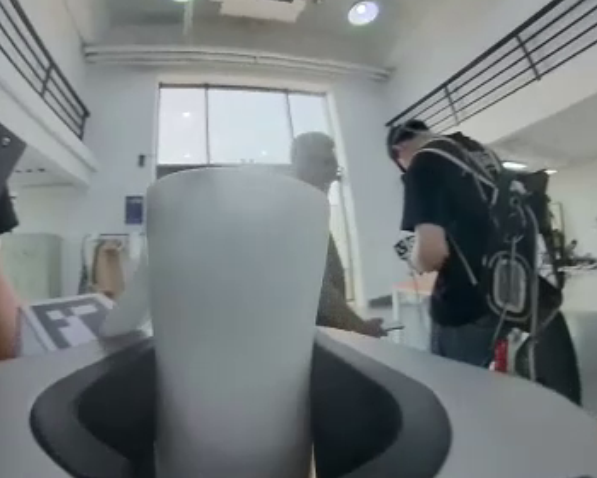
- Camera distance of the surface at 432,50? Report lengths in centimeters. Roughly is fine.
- 410 centimeters
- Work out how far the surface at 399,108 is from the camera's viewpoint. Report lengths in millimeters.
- 5272 millimeters
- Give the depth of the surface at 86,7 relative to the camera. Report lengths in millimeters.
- 2287 millimeters
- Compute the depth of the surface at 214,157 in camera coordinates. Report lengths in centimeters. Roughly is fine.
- 444 centimeters
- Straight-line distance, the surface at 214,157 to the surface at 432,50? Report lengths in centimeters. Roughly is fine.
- 478 centimeters
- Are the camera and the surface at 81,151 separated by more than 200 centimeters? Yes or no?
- yes
